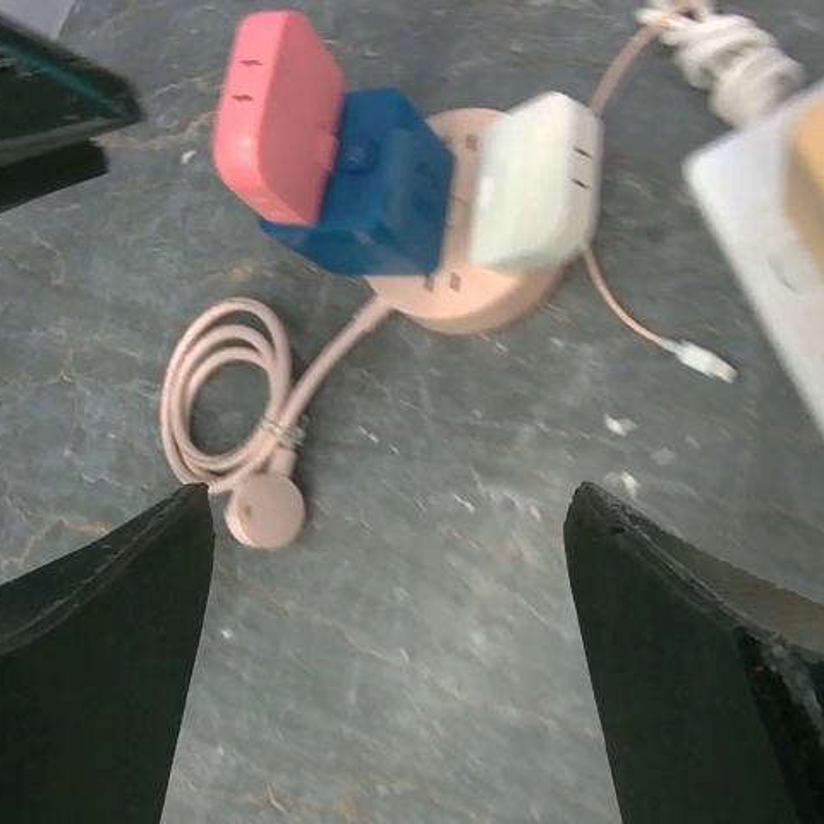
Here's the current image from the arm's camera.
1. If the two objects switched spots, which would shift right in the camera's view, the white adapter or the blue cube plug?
The blue cube plug.
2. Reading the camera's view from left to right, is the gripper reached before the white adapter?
Yes.
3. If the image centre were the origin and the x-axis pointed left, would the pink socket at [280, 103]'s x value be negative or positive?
Positive.
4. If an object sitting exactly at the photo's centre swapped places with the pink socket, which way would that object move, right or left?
Left.
